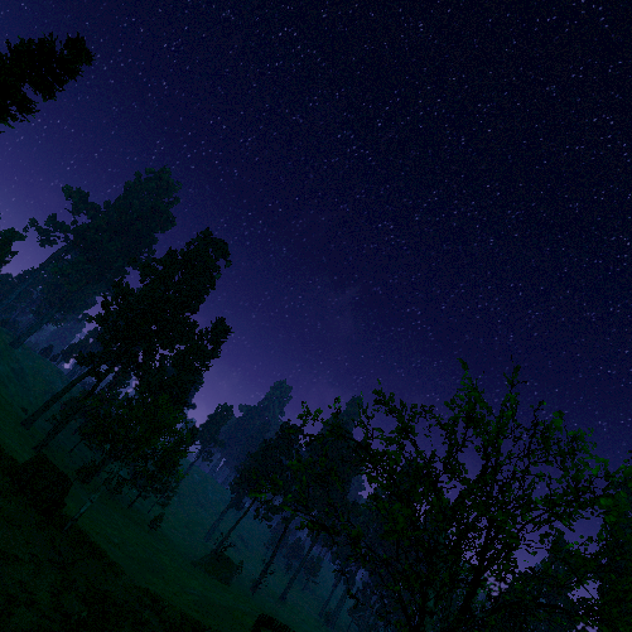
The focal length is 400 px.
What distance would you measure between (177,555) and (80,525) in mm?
34910

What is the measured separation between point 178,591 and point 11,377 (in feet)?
201

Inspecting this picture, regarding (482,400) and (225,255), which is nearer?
(482,400)

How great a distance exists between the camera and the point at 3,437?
35.0 meters

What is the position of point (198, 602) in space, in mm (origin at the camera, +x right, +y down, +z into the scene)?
(-10849, 26729, 35736)

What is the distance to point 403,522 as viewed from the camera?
9698 millimetres

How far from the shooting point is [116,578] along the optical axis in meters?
25.3

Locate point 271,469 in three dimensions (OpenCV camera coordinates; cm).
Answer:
(-850, 3049, 7716)

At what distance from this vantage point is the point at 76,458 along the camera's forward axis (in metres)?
68.1

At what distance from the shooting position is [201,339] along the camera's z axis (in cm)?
7076

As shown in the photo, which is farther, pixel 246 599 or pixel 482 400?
pixel 246 599

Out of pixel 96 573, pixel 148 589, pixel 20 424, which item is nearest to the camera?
pixel 96 573

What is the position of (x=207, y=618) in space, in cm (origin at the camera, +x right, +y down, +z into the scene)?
(-915, 2578, 3245)

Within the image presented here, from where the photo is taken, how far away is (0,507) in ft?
67.6

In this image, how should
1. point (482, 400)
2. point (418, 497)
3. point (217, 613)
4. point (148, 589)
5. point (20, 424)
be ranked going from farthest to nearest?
point (20, 424)
point (217, 613)
point (148, 589)
point (482, 400)
point (418, 497)

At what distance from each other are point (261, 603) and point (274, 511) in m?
15.2

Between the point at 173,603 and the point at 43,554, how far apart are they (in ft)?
52.1

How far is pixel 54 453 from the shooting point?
60180 mm

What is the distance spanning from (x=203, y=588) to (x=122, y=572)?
2049 cm

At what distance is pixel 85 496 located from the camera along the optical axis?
4917cm

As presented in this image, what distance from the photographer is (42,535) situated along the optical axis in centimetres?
2215

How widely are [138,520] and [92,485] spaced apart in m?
9.14

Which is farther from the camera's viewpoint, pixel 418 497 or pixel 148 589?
pixel 148 589
